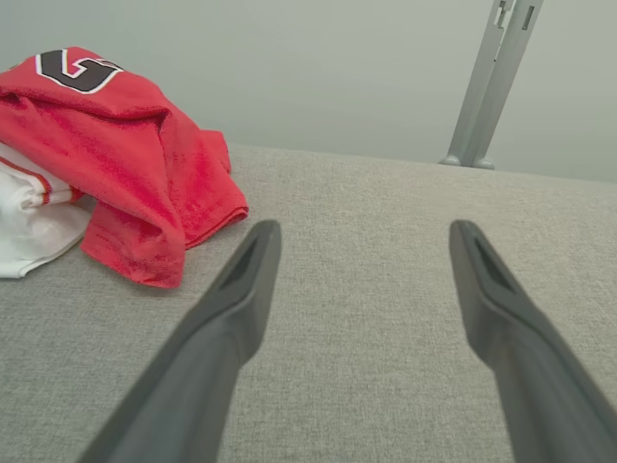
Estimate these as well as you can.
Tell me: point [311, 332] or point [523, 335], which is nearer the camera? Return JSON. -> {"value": "point [523, 335]"}
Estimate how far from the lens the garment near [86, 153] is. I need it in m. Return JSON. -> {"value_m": 0.256}
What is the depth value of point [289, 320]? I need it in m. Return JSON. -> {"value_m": 0.242}
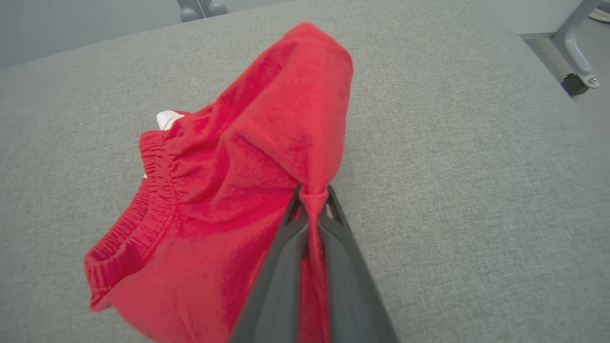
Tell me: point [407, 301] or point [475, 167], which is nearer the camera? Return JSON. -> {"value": "point [407, 301]"}
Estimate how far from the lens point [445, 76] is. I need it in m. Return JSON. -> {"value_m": 0.220}
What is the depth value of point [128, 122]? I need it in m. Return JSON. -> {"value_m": 0.208}
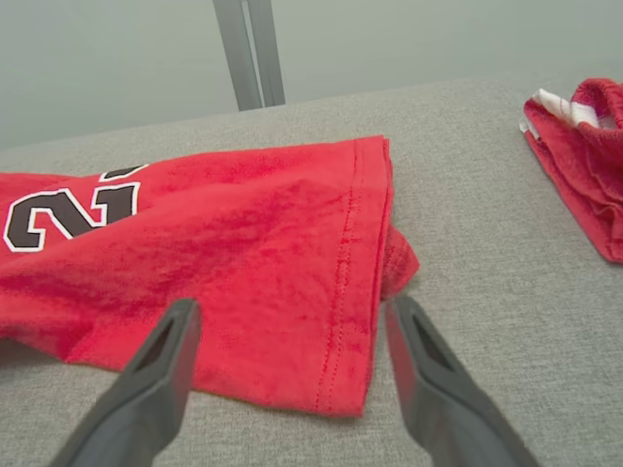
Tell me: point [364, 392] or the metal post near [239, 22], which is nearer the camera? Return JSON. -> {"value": "point [364, 392]"}
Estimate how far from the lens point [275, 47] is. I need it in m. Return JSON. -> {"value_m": 0.687}
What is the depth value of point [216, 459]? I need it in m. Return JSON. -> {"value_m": 0.169}
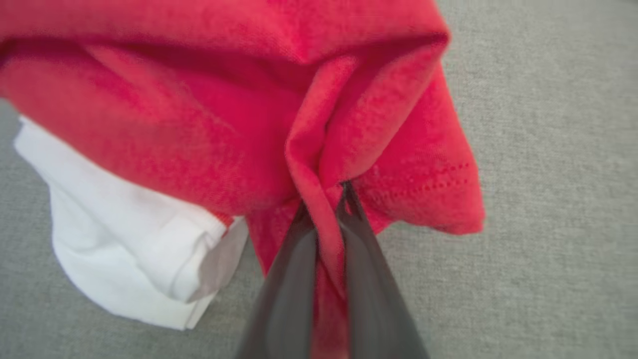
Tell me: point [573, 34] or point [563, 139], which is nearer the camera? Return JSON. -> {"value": "point [563, 139]"}
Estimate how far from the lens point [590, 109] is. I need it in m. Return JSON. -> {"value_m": 0.121}
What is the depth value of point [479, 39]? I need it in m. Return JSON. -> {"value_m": 0.135}
